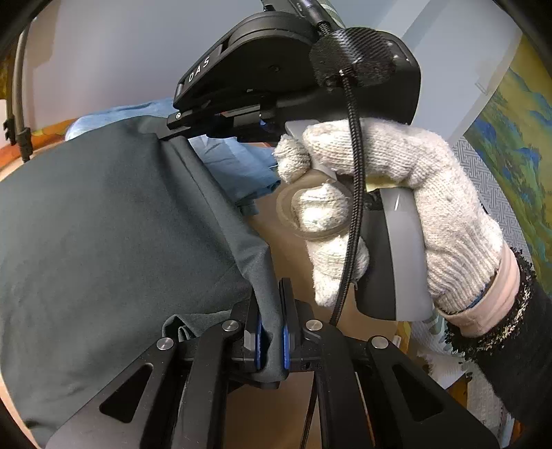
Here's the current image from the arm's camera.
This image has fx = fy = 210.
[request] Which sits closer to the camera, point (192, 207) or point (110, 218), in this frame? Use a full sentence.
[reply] When point (192, 207) and point (110, 218) are compared by distance to the camera, the closer is point (110, 218).
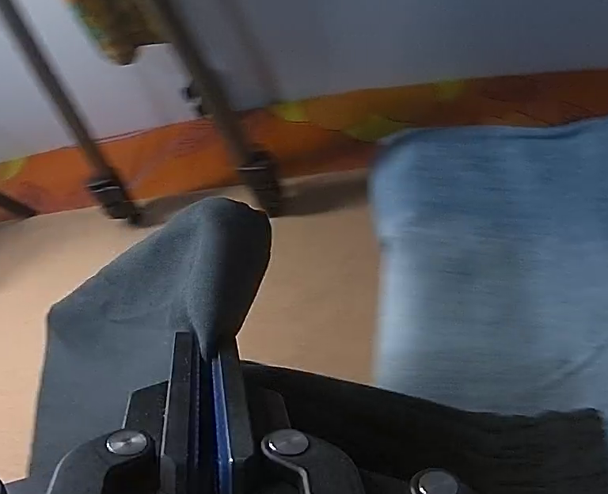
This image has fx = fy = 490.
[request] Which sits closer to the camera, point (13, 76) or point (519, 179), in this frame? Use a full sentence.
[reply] When point (13, 76) and point (519, 179) are compared by distance to the camera, the closer is point (519, 179).
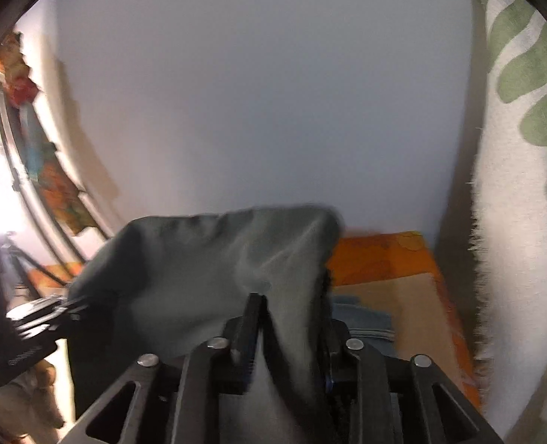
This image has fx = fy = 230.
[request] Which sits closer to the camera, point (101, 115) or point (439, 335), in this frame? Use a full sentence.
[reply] When point (101, 115) and point (439, 335) are compared by distance to the camera, the closer is point (439, 335).
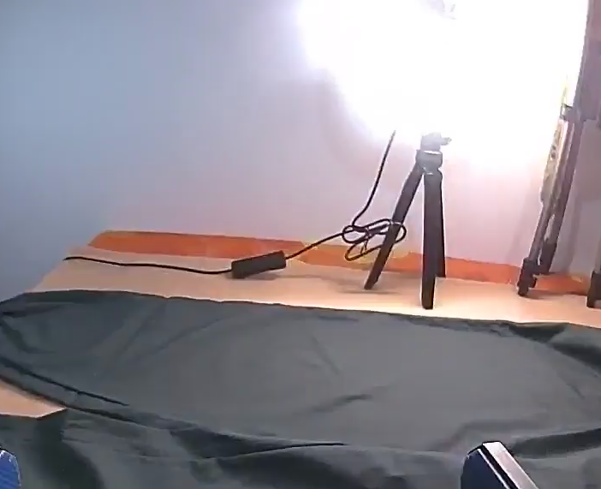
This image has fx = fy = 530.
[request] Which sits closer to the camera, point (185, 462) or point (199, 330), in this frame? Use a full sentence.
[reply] When point (185, 462) and point (199, 330) are compared by distance to the camera, the closer is point (185, 462).
